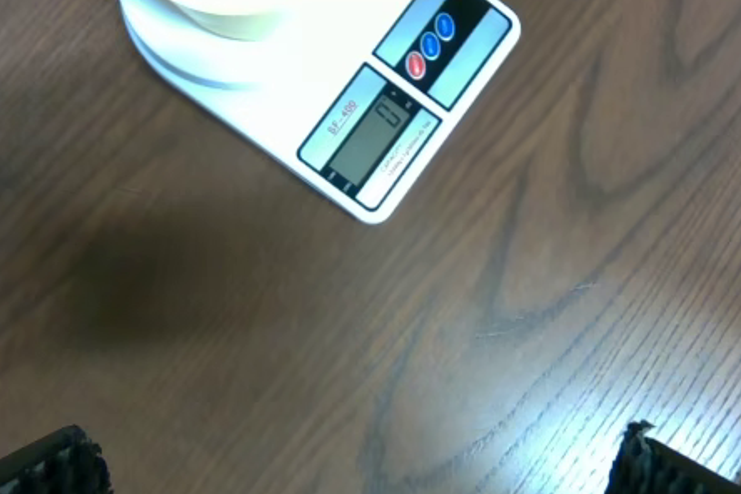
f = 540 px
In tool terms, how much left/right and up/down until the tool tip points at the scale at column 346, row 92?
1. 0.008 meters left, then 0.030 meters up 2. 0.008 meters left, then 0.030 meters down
1

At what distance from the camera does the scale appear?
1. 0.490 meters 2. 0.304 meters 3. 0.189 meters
2

